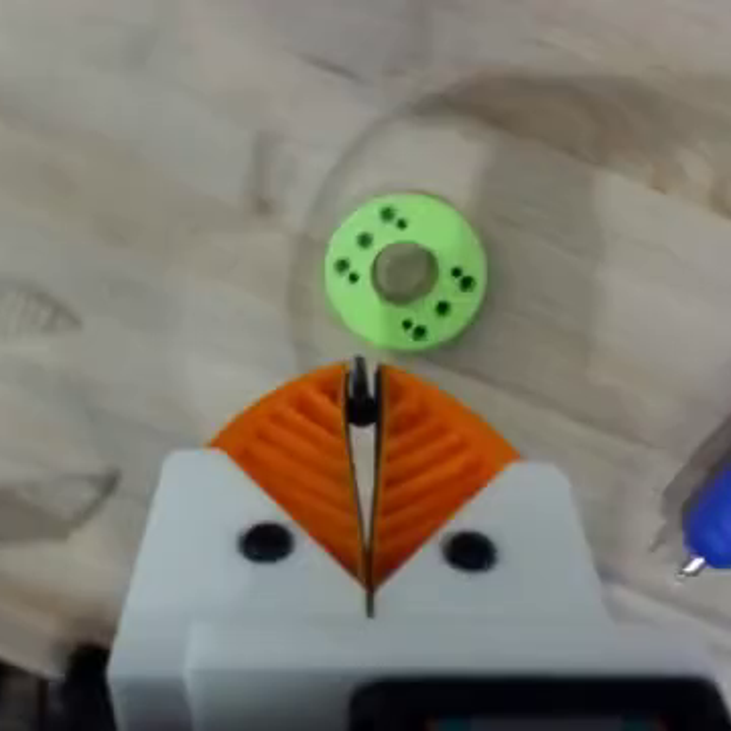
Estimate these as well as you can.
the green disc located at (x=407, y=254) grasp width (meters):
0.09
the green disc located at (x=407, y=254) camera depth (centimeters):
42
